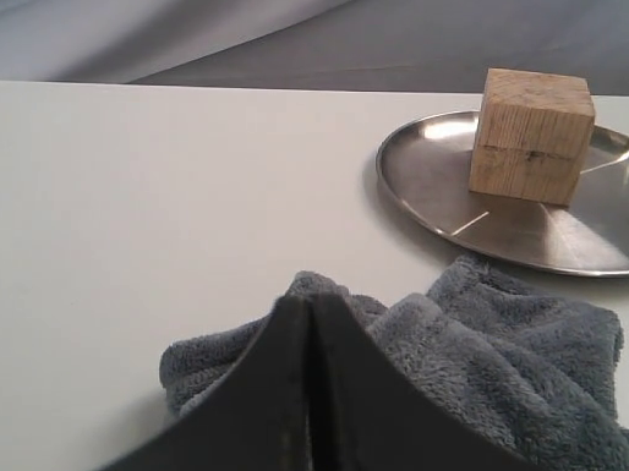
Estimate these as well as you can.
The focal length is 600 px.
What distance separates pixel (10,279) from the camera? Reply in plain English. I'd estimate 15.4 in.
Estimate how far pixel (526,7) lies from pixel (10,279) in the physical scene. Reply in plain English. ~40.4 in
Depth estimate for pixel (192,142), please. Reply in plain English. It's about 21.8 in away.
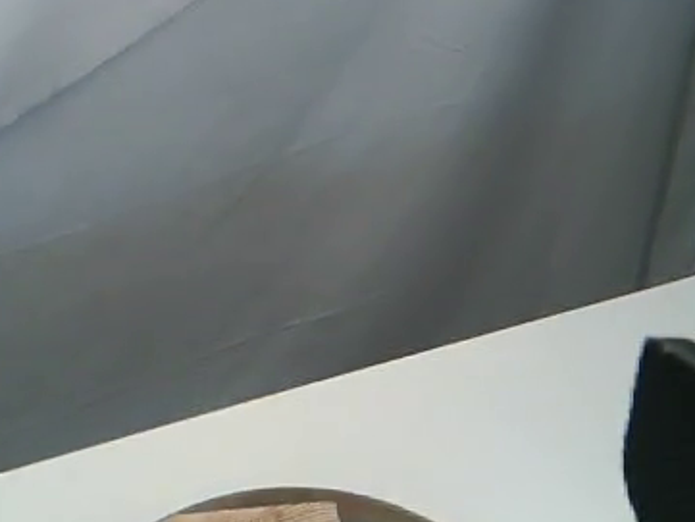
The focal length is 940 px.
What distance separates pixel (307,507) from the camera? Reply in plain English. I'd estimate 18.2 in.
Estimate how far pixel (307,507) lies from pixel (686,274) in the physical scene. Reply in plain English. ~47.5 in
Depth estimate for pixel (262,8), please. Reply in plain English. It's about 40.0 in away.
